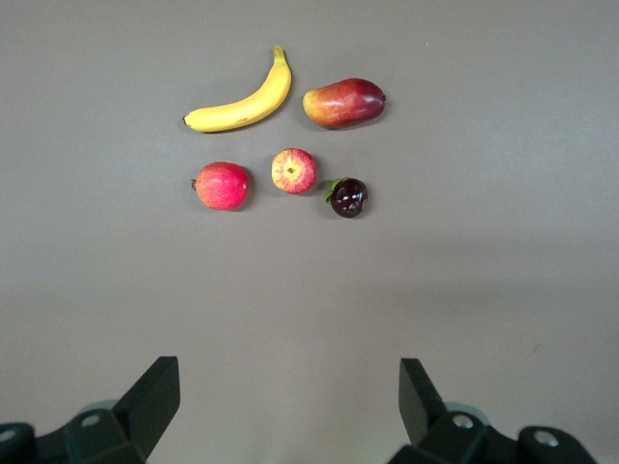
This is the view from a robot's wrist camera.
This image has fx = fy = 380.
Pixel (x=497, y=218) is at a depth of 0.60 m.
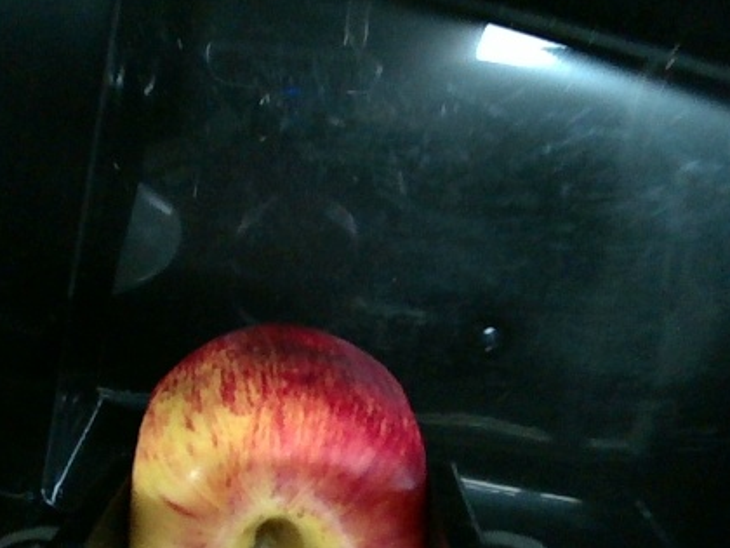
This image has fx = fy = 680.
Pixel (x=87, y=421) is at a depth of 0.25 m.
